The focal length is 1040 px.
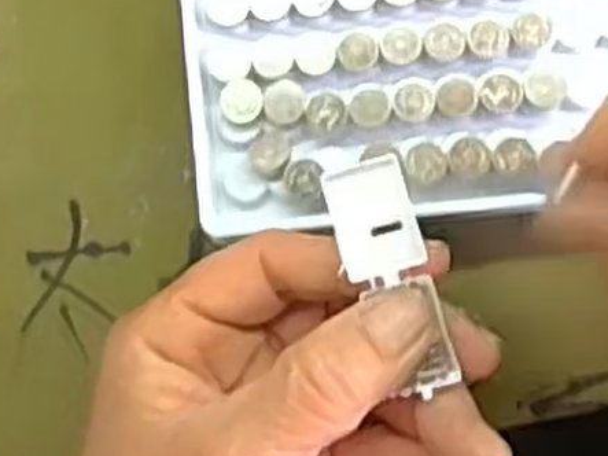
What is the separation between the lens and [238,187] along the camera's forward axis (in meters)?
0.280

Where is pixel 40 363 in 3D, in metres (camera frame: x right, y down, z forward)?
(-0.077, 0.039, 0.305)

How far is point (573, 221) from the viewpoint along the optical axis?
0.224 meters

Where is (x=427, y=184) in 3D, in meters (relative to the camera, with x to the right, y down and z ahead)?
(0.032, -0.012, 0.275)

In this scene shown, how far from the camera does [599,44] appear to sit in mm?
284

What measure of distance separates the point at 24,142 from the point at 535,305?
0.156 meters

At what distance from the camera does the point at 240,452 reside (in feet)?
0.760

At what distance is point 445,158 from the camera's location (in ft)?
0.903

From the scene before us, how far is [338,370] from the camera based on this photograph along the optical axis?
233mm

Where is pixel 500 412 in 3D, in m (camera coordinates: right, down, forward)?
(0.054, 0.050, 0.304)

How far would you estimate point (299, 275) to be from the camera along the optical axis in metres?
0.260

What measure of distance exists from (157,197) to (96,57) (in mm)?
46

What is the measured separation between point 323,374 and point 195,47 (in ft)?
0.324

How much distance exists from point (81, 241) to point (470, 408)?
126 mm

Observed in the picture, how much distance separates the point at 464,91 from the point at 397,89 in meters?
0.017

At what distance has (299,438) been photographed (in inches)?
9.11

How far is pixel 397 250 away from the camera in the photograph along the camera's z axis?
25.3 cm

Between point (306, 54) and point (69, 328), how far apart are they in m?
0.107
